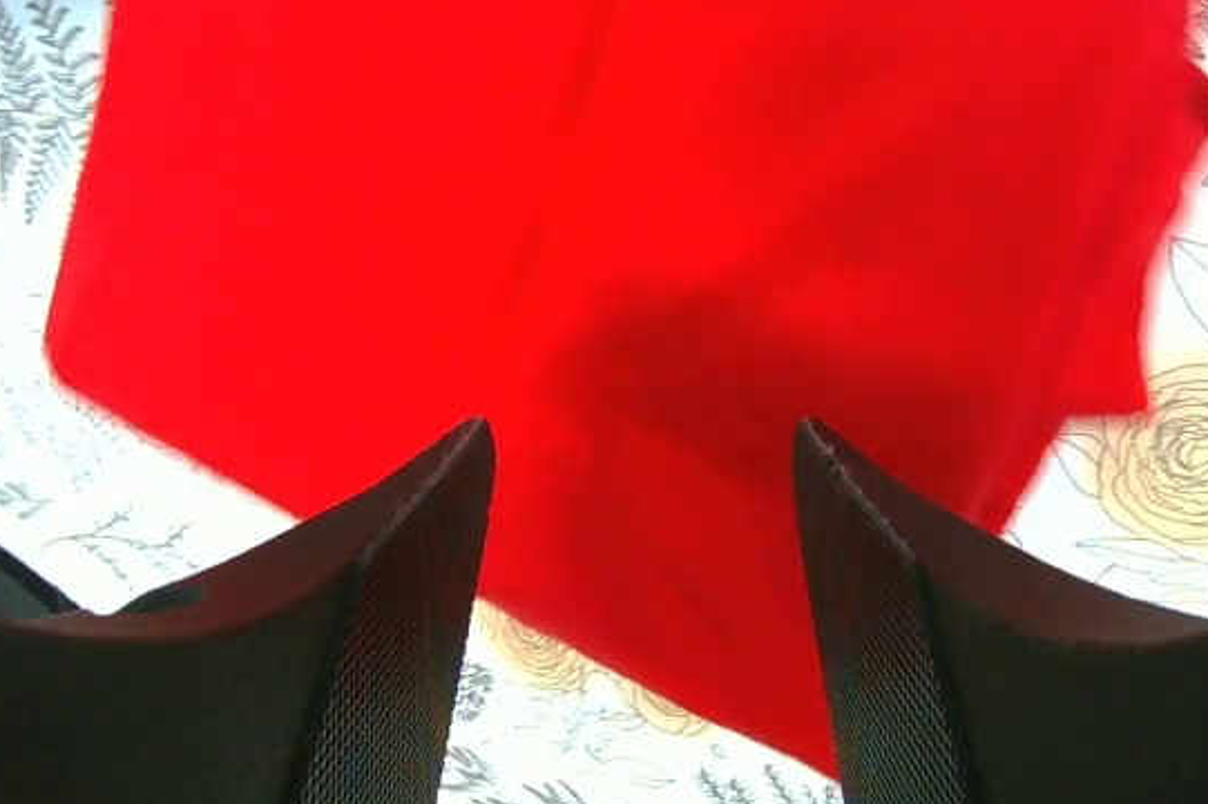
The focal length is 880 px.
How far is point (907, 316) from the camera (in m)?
0.18
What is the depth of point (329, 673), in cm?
7.5
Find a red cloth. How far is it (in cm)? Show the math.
Location: (644, 123)
Endpoints: (98, 116), (1142, 293)
Size in pixels = √((1142 - 98)² + (293 - 116)²) = 1059 px
Real size ≈ 24.3 cm
Distance from the camera = focal length × real size / size in pixels = 880 × 24.3 / 1059 = 20.2 cm
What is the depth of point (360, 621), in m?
0.08
